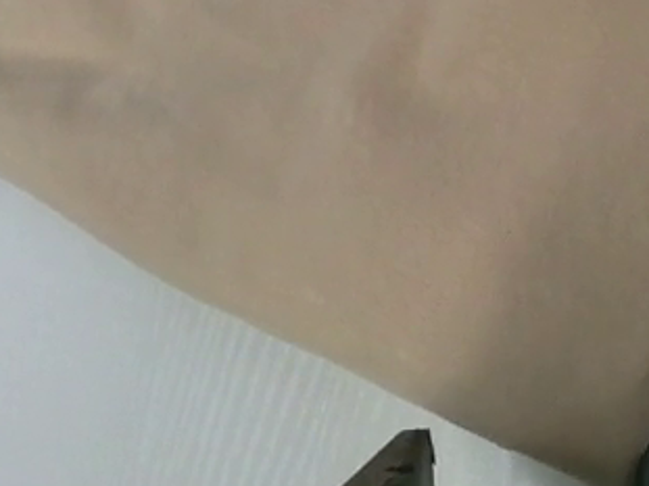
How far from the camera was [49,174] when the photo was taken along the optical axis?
9.46 inches

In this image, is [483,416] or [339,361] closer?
[483,416]

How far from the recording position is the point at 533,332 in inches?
5.96

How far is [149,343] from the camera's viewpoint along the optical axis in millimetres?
228

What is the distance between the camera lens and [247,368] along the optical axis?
206 mm

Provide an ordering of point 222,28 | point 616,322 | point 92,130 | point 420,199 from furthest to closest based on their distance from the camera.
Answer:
point 92,130 → point 222,28 → point 420,199 → point 616,322

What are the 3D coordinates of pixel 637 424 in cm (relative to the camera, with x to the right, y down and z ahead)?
(5.0, 2.9, 13.8)

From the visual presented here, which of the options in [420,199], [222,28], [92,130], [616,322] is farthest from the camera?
[92,130]

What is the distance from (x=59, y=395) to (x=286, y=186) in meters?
0.10

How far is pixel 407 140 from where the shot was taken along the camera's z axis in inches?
6.71

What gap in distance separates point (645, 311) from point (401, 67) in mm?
66

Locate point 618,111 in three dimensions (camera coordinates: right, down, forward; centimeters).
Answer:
(4.8, -2.2, 14.3)

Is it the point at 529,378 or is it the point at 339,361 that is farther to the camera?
the point at 339,361

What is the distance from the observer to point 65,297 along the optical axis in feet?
0.82

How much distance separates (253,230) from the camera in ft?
0.64

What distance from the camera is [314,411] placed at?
192 mm

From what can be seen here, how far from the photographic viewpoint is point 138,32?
0.22 metres

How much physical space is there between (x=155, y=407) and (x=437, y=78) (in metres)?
0.11

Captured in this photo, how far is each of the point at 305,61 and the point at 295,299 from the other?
47 millimetres

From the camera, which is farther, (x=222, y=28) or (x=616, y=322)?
(x=222, y=28)

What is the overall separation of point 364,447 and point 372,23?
0.08 meters

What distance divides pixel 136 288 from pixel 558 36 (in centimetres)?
12.5

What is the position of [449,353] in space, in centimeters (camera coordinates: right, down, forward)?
(2.3, 2.0, 16.3)
